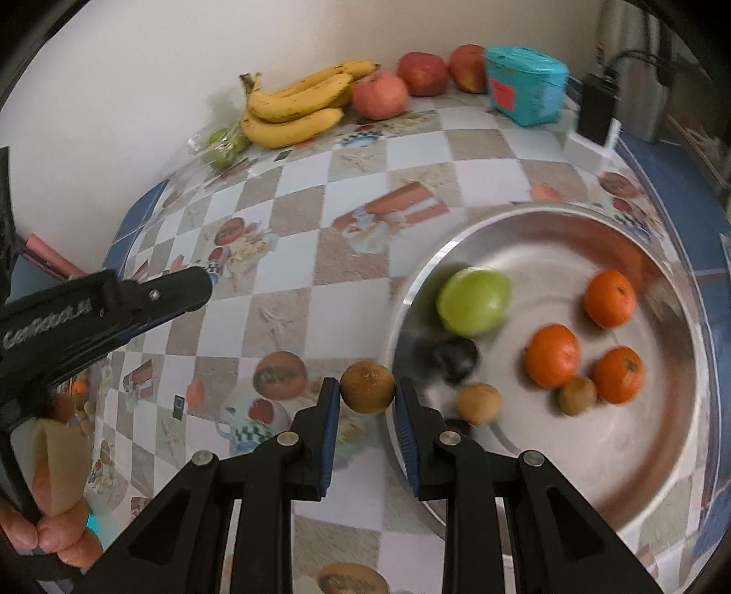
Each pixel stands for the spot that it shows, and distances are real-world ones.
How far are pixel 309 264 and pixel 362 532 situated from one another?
0.220 meters

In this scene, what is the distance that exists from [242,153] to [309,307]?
357 millimetres

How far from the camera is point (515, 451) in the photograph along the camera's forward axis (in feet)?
0.466

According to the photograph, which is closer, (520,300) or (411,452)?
(411,452)

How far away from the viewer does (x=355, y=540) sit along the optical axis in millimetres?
147

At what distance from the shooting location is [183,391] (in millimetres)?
242

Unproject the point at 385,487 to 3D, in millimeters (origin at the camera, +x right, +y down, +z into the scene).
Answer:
(14, 113, 159)

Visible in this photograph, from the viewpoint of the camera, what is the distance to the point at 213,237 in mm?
317

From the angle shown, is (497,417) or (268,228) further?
(268,228)

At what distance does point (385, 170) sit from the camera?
259 mm

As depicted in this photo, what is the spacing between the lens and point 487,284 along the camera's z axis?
15.4 centimetres

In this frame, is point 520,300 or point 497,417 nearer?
point 497,417

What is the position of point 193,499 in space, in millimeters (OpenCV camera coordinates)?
(-40, 44, 47)

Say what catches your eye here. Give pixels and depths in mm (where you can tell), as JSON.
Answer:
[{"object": "round shiny metal bowl", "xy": [658, 457]}, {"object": "fuzzy brown kiwi", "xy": [368, 386], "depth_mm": 122}]

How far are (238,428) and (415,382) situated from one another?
15.3cm

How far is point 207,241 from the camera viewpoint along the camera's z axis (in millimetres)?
320

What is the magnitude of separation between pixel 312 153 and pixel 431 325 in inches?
10.68

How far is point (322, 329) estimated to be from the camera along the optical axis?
0.217m
